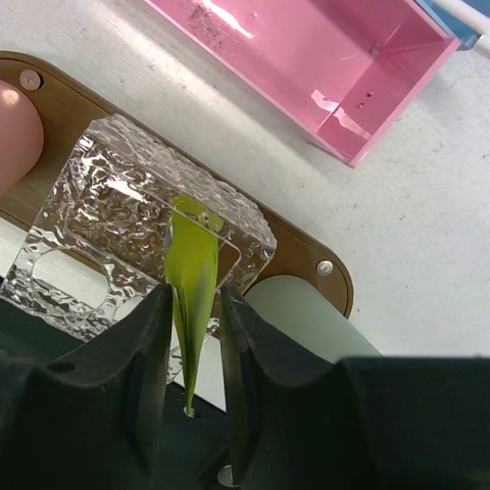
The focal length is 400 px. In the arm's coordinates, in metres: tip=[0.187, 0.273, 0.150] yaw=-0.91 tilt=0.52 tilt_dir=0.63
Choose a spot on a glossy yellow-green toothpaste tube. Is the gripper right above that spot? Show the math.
Glossy yellow-green toothpaste tube: at (192, 256)
Spot straight below the gripper: (194, 294)
Gap right in the image ≈ -0.001 m
Gap up in the image ≈ 0.012 m
Image right, in the arm's axes = (cos(yaw), sin(yaw)) = (cos(-0.91), sin(-0.91)) = (0.614, -0.790)
Image up, in the arm's axes = (-sin(yaw), cos(yaw)) = (0.790, 0.614)
Move = gap right × image right + gap up × image up = -0.001 × (0.614, -0.790) + 0.012 × (0.790, 0.614) = (0.009, 0.008) m
New position = tip + move = (0.187, 0.273) + (0.009, 0.008) = (0.196, 0.281) m
Length of the move = √(0.009² + 0.008²) = 0.012 m
Lined up (within 0.02 m)? 0.012 < 0.02, so yes
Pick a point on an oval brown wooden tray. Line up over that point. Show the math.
Oval brown wooden tray: at (72, 97)
Spot straight below the gripper: (194, 294)
Gap right in the image ≈ -0.072 m
Gap up in the image ≈ 0.069 m
Image right, in the arm's axes = (cos(yaw), sin(yaw)) = (cos(-0.91), sin(-0.91)) = (0.614, -0.790)
Image up, in the arm's axes = (-sin(yaw), cos(yaw)) = (0.790, 0.614)
Move = gap right × image right + gap up × image up = -0.072 × (0.614, -0.790) + 0.069 × (0.790, 0.614) = (0.010, 0.099) m
New position = tip + move = (0.187, 0.273) + (0.010, 0.099) = (0.197, 0.372) m
Length of the move = √(0.010² + 0.099²) = 0.100 m
Lined up before the move (within 0.02 m)? 0.100 ≥ 0.02, so no
